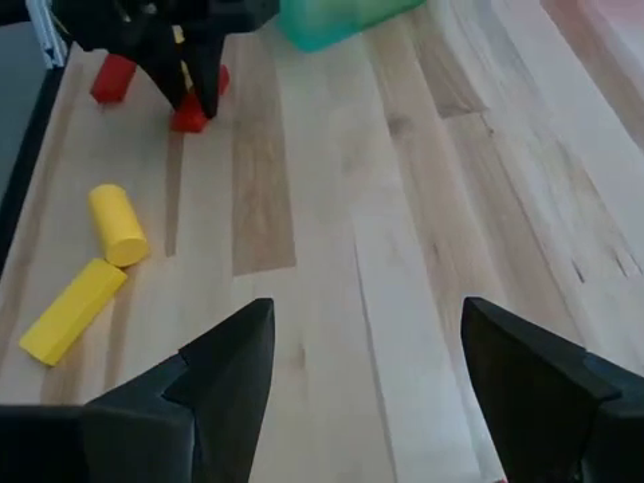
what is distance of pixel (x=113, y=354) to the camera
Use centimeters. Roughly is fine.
29 cm
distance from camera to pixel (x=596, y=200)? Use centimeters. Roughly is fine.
30 cm
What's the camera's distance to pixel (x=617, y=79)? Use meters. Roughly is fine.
0.36 m
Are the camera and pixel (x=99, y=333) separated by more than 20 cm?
yes
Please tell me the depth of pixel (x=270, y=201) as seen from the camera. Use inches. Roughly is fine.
13 in
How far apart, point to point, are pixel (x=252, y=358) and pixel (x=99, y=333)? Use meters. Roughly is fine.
0.26 m
